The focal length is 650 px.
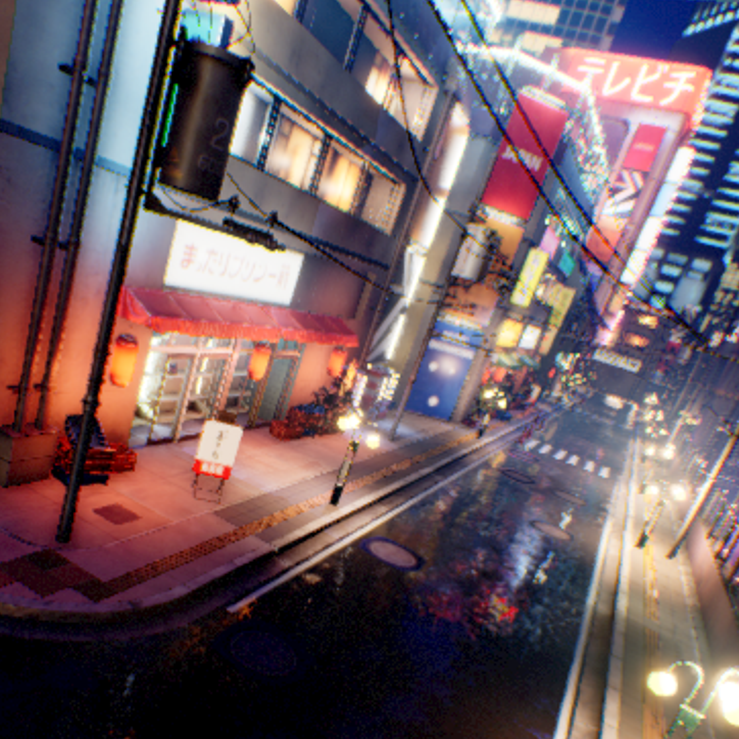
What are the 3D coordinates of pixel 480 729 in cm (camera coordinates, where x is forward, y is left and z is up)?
(905, -163, -525)

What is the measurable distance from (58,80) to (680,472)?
32.4m

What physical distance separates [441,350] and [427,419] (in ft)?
10.7

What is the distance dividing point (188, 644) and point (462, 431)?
23.7 meters

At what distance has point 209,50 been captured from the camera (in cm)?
817

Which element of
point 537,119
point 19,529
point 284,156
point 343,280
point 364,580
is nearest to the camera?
point 19,529

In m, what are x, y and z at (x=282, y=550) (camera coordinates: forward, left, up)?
(12.48, 1.73, -3.60)

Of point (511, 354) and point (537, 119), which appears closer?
point (537, 119)

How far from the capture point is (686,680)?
12678 mm

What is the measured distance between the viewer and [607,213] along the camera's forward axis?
251 ft

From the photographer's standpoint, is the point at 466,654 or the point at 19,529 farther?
the point at 466,654

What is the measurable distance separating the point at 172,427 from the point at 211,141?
9454 millimetres

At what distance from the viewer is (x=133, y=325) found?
524 inches

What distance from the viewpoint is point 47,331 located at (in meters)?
11.3

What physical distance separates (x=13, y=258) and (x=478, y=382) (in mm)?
26003

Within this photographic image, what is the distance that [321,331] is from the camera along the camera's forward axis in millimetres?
19572

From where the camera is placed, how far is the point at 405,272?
2612cm

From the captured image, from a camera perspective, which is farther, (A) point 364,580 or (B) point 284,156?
(B) point 284,156

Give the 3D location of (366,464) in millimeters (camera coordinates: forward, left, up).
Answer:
(20257, 150, -3021)

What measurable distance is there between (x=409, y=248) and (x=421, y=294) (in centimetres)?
515

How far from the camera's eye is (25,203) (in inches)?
403

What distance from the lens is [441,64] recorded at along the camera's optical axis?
75.9 ft

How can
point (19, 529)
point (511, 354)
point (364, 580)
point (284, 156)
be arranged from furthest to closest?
point (511, 354) → point (284, 156) → point (364, 580) → point (19, 529)
